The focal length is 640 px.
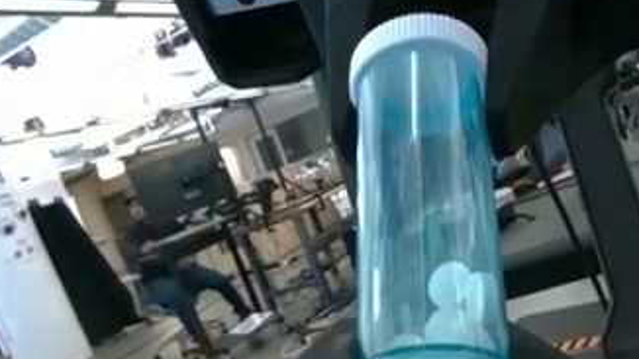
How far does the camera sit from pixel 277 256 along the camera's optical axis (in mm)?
4232

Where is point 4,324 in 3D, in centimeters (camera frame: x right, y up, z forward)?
(-241.6, -112.6, 498.0)

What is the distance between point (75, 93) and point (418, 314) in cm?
536.1

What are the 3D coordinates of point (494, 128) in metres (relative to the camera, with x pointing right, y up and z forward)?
(0.031, 0.009, 0.110)

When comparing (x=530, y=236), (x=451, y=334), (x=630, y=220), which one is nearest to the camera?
(x=451, y=334)

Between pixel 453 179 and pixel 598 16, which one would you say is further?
pixel 598 16

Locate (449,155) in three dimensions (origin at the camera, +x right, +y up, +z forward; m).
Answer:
(0.022, 0.004, 0.106)

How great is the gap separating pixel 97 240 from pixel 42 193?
551mm

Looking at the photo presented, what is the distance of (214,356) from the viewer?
429.7 cm

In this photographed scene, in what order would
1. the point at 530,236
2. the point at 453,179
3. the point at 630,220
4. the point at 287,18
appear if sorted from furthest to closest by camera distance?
the point at 530,236 → the point at 630,220 → the point at 287,18 → the point at 453,179

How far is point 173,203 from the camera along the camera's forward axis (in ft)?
13.827

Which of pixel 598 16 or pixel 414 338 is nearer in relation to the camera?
pixel 414 338

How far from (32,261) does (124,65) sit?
5.735ft

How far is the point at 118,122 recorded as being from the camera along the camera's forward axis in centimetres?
513.7

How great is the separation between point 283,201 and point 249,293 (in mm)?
653

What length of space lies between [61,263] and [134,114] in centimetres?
138.2

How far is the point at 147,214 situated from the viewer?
4202 millimetres

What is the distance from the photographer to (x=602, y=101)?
1.511ft

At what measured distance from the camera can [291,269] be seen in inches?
169.06

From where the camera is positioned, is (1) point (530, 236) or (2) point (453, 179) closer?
(2) point (453, 179)

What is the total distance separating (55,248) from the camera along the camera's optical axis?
17.435 feet

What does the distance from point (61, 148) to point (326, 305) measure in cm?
249.9

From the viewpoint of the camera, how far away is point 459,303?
3.41 inches
